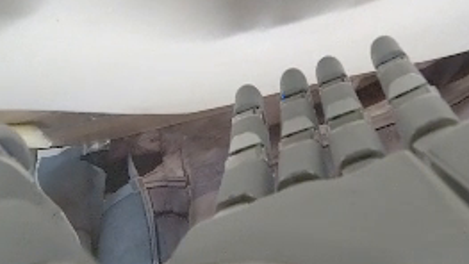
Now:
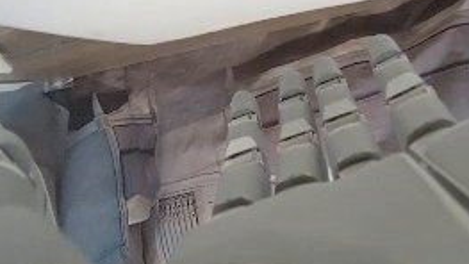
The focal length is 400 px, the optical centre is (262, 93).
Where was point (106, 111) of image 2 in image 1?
[140, 173]
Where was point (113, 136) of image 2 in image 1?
[147, 197]
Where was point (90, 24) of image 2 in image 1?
[124, 103]
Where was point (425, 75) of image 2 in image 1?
hidden
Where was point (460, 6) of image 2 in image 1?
out of view
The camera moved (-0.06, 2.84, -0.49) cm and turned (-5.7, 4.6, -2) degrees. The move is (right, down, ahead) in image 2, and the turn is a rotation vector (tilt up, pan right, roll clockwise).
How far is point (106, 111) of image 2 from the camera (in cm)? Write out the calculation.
In image 1: (140, 173)
Lens distortion: small, but non-square pixels can throw off triangulation
Estimated depth ≈ 88.1 cm
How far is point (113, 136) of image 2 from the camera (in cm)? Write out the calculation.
In image 1: (147, 197)
Lens distortion: small, but non-square pixels can throw off triangulation
Estimated depth ≈ 86.2 cm
